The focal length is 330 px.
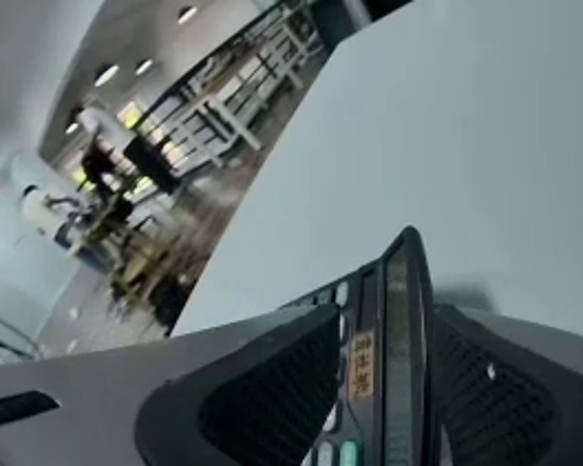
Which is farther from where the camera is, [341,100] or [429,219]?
[341,100]

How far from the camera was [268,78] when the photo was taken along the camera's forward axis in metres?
3.769

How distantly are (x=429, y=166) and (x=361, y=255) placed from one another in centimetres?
9.3

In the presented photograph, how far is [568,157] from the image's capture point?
16.5 centimetres

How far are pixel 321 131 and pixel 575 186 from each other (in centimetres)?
34.2

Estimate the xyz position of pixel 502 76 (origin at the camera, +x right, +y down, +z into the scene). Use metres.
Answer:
(0.197, -0.142, 0.248)

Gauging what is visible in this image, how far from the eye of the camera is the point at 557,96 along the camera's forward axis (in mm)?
191

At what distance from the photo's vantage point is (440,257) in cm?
20.5

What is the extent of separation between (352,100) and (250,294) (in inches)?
11.66

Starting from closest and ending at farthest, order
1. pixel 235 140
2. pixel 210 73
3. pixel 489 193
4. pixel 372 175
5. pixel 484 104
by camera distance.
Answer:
pixel 489 193, pixel 484 104, pixel 372 175, pixel 210 73, pixel 235 140

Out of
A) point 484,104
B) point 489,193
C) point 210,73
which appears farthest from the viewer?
point 210,73

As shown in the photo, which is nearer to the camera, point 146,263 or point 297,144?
point 297,144

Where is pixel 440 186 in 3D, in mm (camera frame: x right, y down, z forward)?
(113, -32, 236)

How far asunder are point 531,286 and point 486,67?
0.243 m

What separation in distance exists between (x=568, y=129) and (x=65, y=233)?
3339 millimetres

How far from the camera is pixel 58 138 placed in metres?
3.980

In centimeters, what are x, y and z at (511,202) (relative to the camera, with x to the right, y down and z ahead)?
(13.9, -1.4, 18.4)

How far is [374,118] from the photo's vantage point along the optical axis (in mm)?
367

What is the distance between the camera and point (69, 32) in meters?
2.649

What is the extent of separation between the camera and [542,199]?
169 mm

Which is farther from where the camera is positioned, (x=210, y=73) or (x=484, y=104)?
(x=210, y=73)

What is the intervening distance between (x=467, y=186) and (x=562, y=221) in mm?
76

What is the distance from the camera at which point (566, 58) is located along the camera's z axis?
0.199 metres
